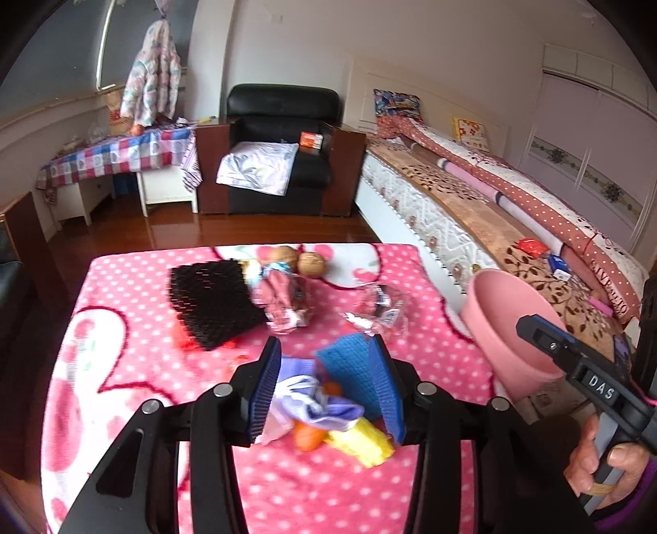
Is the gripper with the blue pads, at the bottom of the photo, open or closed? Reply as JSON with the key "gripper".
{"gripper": "open"}
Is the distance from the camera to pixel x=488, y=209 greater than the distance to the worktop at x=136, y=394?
yes
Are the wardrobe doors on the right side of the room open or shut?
The wardrobe doors are shut.
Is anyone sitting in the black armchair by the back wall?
No, nobody is.
